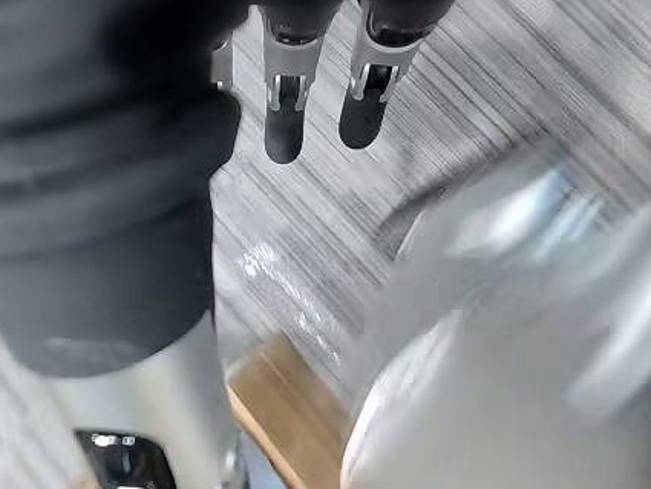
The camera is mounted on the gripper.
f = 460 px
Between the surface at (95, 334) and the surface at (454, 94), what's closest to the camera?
surface at (95, 334)
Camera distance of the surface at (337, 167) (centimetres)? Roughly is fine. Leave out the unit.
54
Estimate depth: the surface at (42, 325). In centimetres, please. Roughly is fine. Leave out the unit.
7
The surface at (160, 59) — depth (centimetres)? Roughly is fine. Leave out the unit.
5
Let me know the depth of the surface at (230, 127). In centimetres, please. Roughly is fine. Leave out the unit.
7
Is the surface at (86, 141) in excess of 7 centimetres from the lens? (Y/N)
N.
